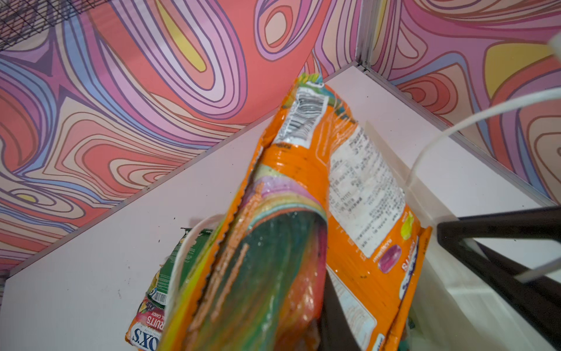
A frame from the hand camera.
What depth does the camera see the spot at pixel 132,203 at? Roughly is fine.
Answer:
0.54 metres
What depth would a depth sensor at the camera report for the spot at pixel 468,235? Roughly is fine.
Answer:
0.13 metres
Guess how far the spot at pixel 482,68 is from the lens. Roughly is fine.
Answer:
0.38 metres
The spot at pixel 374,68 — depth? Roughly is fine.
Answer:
0.64 metres
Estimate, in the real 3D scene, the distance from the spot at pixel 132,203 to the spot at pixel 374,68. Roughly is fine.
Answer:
0.82 metres
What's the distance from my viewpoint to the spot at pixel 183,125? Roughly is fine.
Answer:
0.51 metres
